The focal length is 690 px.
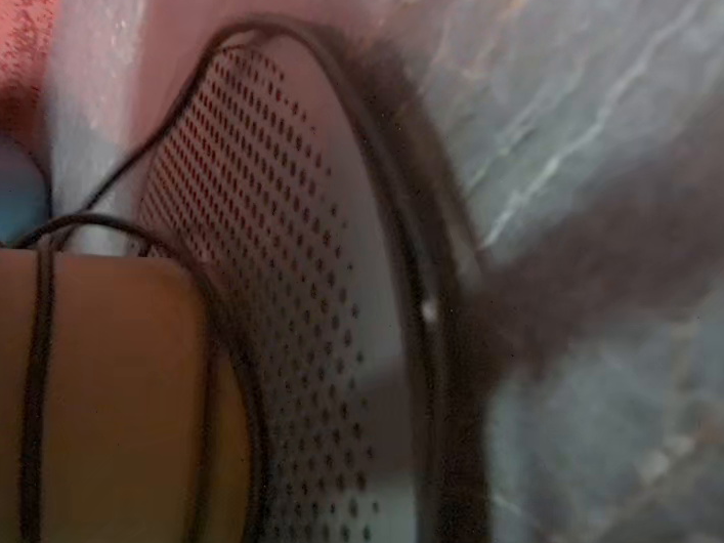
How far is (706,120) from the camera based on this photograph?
73 mm

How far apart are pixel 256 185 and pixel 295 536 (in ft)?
0.212

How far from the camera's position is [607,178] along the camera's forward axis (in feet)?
0.269

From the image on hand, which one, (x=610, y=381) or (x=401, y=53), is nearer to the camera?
(x=610, y=381)

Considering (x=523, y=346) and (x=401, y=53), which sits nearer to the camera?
(x=523, y=346)

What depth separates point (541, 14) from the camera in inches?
3.59

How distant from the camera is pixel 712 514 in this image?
2.80 inches

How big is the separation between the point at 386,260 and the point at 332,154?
0.024 meters

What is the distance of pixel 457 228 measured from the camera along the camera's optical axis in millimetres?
103

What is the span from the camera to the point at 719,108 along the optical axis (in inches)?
2.84

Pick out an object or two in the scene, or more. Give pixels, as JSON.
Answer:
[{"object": "hub", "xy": [120, 414]}, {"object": "black cord", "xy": [35, 414]}]

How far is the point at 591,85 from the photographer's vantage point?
0.277 feet

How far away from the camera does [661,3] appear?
0.255ft

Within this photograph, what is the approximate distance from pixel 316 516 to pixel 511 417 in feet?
0.125

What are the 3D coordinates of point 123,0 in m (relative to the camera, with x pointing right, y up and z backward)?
(-0.103, 0.108, -0.281)

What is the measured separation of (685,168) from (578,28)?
22mm

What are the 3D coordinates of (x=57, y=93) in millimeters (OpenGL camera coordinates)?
(-196, 107, -418)
